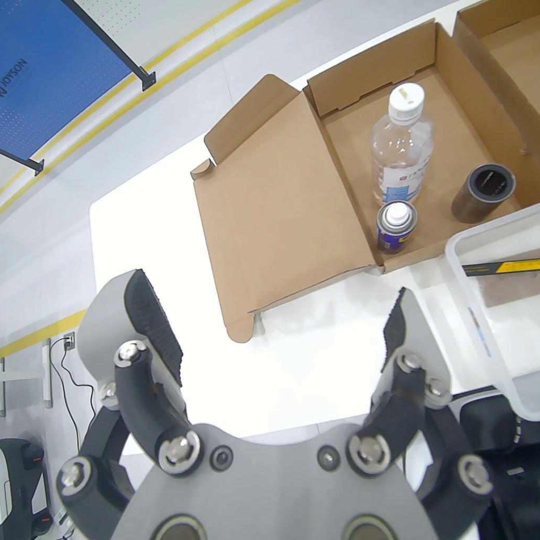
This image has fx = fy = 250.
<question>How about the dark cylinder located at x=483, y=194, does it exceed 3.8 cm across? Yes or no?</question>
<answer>yes</answer>
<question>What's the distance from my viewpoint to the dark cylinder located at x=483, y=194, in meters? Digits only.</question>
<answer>0.306</answer>
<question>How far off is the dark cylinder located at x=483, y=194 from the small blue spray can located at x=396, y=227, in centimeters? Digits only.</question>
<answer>13.6</answer>
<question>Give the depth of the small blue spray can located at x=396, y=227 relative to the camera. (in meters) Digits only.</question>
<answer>0.284</answer>
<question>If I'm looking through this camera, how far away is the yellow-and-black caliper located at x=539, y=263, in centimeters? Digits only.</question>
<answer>30.5</answer>
